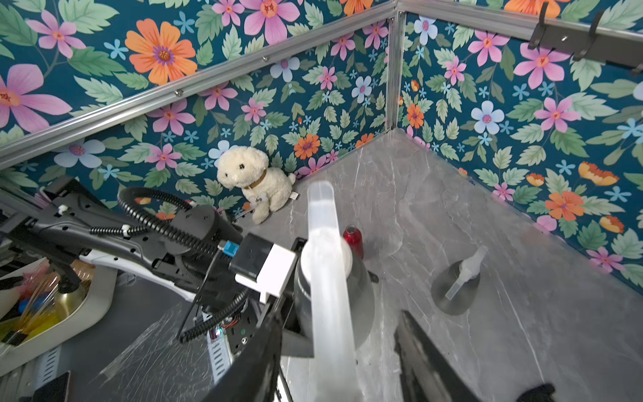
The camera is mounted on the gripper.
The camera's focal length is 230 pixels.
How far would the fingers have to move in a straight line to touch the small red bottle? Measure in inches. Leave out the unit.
17.2

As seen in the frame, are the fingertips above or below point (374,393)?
above

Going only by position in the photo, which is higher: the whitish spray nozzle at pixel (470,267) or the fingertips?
the whitish spray nozzle at pixel (470,267)

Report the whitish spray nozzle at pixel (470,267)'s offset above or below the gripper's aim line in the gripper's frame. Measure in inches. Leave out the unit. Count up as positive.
-7.4

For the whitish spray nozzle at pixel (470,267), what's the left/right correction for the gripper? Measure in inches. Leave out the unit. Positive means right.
+9.2

